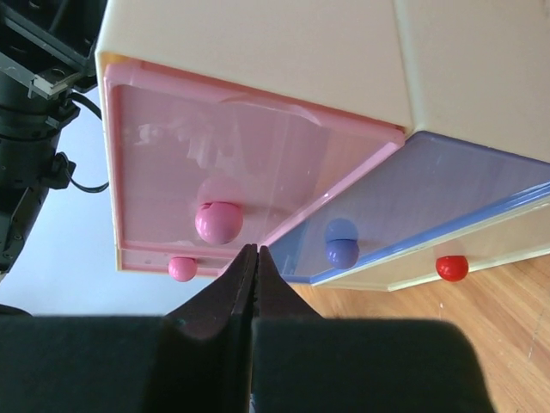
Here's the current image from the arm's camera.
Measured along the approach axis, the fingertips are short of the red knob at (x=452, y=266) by 37 mm.
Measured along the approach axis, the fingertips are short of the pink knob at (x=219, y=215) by 14 mm.
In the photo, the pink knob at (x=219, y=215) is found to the left of the gripper.
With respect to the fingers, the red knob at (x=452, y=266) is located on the right.
